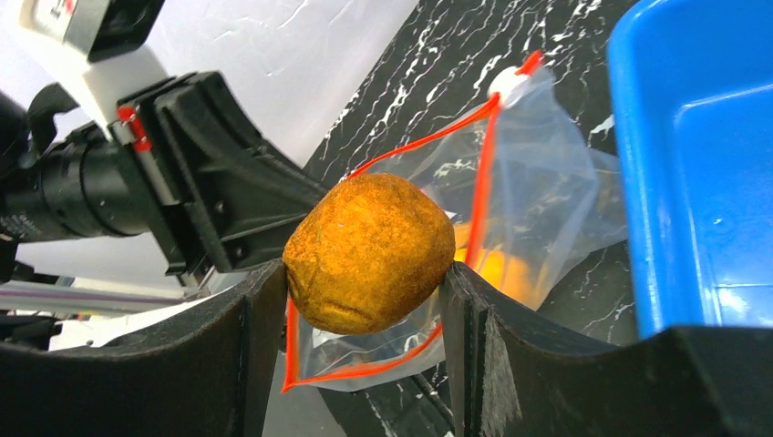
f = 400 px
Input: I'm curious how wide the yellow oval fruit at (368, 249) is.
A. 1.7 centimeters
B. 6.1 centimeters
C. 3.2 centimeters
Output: B. 6.1 centimeters
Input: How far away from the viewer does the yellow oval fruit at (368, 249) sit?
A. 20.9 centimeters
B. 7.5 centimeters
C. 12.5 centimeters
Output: C. 12.5 centimeters
